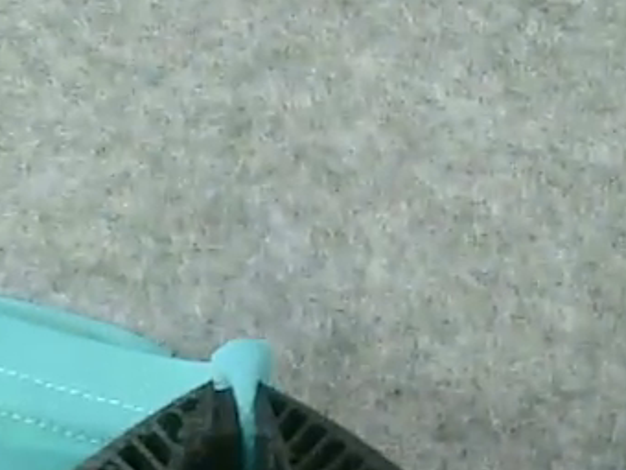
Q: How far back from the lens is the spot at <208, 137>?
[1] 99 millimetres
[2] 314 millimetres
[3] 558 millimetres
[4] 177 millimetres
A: 4
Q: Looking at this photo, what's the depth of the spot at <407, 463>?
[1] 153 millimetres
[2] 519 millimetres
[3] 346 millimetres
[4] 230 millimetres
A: 1
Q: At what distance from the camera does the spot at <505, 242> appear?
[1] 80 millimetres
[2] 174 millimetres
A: 2
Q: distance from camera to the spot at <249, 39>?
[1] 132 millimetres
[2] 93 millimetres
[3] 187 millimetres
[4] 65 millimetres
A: 3
